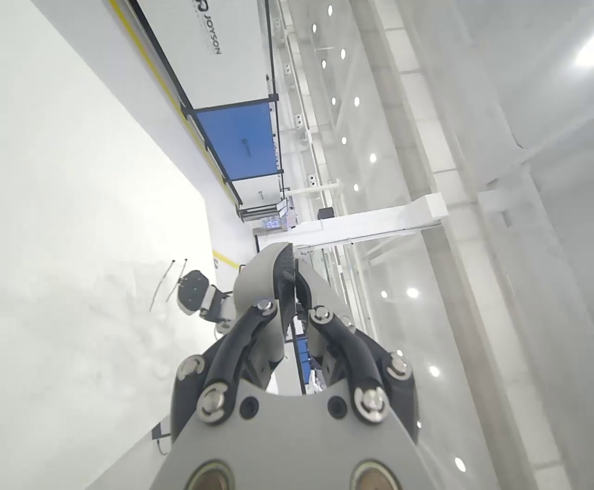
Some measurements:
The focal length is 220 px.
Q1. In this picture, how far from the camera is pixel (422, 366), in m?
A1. ~3.734 m

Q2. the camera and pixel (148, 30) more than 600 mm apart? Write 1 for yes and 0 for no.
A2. 1

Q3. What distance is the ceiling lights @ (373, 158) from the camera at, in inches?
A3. ~160.1 in

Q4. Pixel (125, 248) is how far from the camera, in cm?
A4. ~34.8 cm

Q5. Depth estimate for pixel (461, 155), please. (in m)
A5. ~2.667 m

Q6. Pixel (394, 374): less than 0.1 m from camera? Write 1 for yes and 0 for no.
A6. 1

